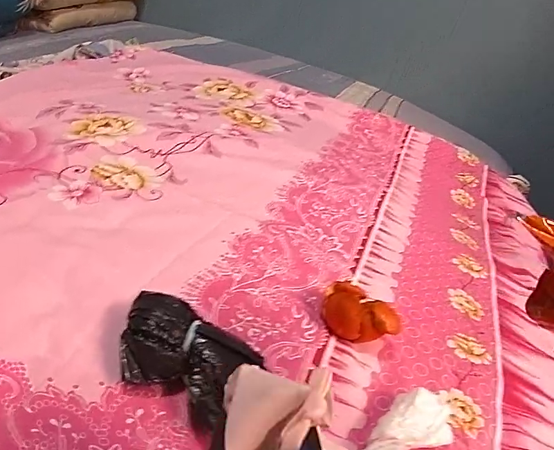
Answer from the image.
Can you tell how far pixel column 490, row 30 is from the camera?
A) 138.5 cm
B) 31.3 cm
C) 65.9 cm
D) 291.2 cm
A
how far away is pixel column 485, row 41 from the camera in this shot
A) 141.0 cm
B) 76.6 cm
A
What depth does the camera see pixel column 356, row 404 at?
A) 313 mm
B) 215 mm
A
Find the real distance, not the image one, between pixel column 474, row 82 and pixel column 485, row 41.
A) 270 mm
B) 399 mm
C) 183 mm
C
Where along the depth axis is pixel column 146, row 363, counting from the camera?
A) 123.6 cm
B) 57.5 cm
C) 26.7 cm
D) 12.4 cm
C
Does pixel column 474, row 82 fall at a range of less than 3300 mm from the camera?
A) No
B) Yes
B
